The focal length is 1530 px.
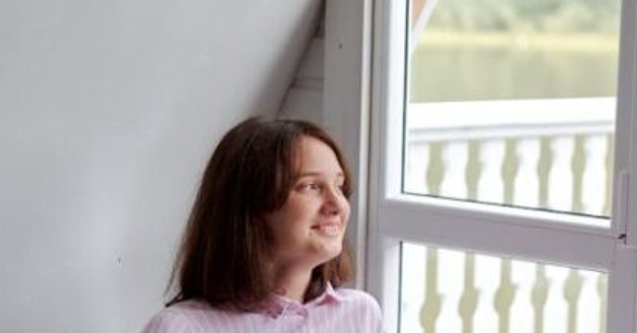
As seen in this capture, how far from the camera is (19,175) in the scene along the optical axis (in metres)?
2.57

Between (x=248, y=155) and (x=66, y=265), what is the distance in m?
0.56

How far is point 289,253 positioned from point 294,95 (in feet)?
2.65

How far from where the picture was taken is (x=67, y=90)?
8.42 ft

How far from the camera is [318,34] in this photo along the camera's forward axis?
2999mm

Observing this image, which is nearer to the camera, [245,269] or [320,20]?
[245,269]

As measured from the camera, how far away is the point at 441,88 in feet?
9.48

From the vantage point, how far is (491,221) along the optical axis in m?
2.70

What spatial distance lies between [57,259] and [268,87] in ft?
1.83

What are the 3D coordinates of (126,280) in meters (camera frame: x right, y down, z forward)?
(-0.35, 0.21, 2.82)

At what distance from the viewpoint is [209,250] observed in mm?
2284

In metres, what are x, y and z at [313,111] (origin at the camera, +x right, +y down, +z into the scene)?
(-0.01, -0.11, 3.03)

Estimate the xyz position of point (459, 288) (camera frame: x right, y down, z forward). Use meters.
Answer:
(0.28, 0.24, 2.97)

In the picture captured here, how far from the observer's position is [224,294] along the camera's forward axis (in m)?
2.26

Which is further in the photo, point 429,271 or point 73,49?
point 429,271

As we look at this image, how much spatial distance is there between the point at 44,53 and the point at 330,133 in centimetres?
67

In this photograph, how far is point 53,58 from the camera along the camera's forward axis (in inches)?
98.9

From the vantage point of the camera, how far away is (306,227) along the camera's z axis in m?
2.26

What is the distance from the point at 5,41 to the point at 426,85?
0.84 metres

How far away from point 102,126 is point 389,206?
578 millimetres
